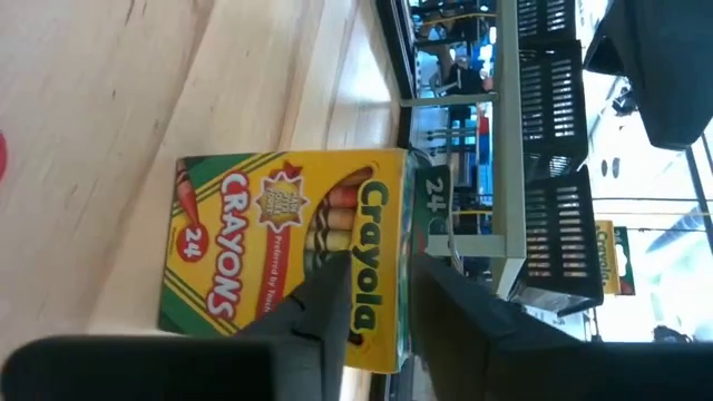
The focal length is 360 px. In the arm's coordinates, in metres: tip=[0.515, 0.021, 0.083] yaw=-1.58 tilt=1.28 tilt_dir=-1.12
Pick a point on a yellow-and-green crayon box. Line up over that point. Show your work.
Yellow-and-green crayon box: at (289, 256)
Spot straight below the gripper: (151, 255)
Offset right in the picture ~ 0.006 m
Offset up in the picture ~ 0.001 m
Picture right, in the arm's axes = (cos(yaw), sin(yaw)) = (cos(-1.58), sin(-1.58)) = (-0.009, -1.000)
Picture up, in the arm's axes = (-sin(yaw), cos(yaw)) = (1.000, -0.009)
Move = offset right * picture right + offset up * picture up = 0.006 * (-0.009, -1.000) + 0.001 * (1.000, -0.009) = (0.001, -0.006) m
Goal = tip + move = (0.515, 0.021) + (0.001, -0.006) = (0.516, 0.015) m
Length of the move = sqrt(0.001**2 + (-0.006)**2) = 0.006 m
Lined up before moving (within 0.02 m)? 0.006 < 0.02, so yes
